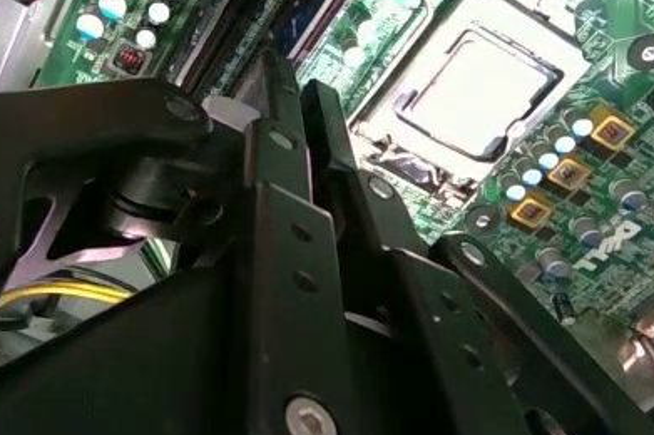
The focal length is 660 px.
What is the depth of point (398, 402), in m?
0.081
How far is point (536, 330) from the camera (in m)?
0.106
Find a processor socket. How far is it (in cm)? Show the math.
Pixel: (489, 66)
Edge pixels: (392, 173), (536, 12)
Size in pixels = √((536 − 392)² + (173 − 12)²) = 216 px
Physical size ≈ 6.6 cm
Depth = focal length × physical size ÷ size in pixels = 660 × 6.6 ÷ 216 = 20.2 cm
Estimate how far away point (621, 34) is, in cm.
19.4
